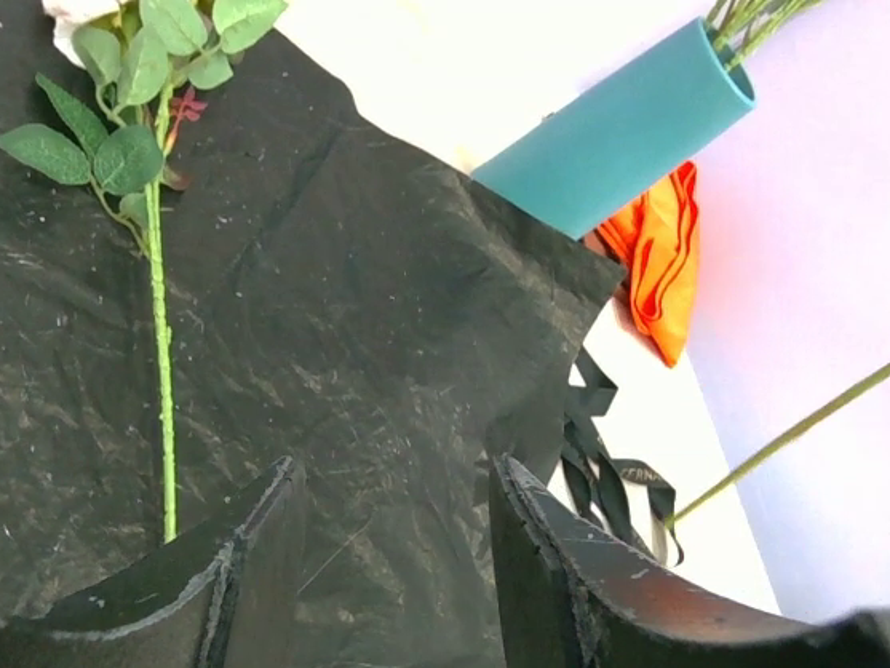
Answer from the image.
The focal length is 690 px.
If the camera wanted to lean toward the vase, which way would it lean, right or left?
Right

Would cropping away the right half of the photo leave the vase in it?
No

